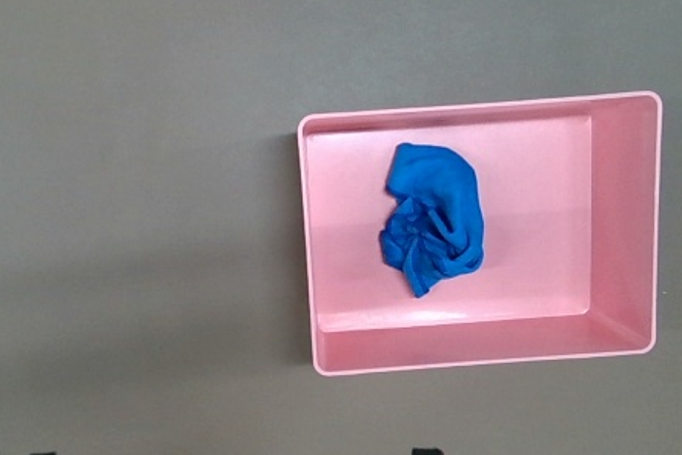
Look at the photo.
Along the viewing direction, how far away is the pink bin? Estimated at 25.1 inches.
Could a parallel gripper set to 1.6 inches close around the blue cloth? No.
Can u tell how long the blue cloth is 5.6 inches.
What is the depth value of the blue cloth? That's 23.5 inches.
